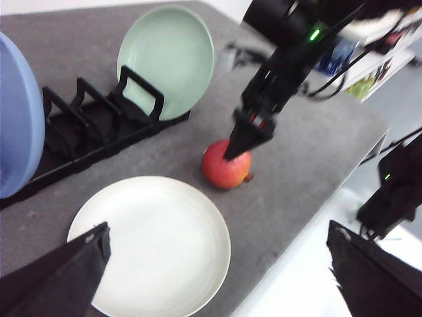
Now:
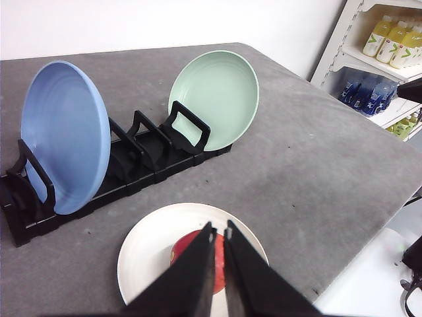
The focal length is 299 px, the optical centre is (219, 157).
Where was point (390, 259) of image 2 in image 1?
[345, 217]
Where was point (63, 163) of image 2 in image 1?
out of view
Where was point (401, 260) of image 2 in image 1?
[356, 217]
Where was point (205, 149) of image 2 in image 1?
[160, 118]
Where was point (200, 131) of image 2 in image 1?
[154, 99]
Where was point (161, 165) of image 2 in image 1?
[112, 138]
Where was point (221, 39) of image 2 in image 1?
out of view
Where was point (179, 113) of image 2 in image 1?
[129, 79]
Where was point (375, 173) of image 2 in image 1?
[332, 134]
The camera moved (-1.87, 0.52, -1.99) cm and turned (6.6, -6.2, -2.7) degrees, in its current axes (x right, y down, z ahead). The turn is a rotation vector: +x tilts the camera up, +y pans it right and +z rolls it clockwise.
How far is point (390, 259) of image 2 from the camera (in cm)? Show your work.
Same point in image 1: (345, 217)
Lens distortion: small
With the camera's turn undone = (345, 217) rotated by (-6.6, 6.2, 2.7) degrees = (386, 266)
Disparity in y = 266 − 259 = 7 px, too small to triangulate
Depth by eye ≈ 53.4 cm
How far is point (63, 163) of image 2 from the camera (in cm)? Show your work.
Same point in image 1: out of view, so can't triangulate
Depth by eye ≈ 43.1 cm
